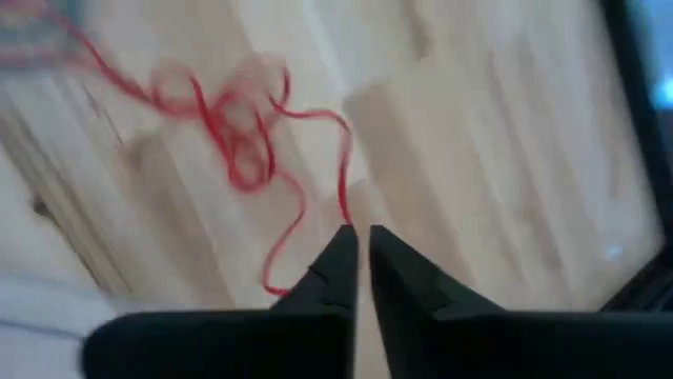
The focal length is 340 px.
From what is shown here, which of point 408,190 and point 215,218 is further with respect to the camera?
point 408,190

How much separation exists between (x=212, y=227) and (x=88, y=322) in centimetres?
7.6

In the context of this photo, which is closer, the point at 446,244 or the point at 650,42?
the point at 446,244

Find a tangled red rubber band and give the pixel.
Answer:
[243, 137]

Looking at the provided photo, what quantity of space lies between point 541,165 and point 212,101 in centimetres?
26.3

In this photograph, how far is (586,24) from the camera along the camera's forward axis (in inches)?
12.01

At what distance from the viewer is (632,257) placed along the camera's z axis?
13.09 inches

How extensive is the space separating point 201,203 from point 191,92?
6.3 cm

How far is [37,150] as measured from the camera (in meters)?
0.17

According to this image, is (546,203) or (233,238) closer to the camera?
(233,238)

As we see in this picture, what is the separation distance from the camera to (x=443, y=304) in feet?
0.20

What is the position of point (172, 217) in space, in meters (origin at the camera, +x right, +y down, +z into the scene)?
(-0.090, 0.016, 0.188)

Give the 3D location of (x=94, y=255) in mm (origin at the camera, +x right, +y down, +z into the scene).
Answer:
(-125, 35, 175)

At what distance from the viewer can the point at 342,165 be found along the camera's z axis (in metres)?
0.23

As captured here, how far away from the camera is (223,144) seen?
197mm

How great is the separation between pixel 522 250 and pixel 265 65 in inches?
9.64

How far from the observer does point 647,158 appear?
330 mm

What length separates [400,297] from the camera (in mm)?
76
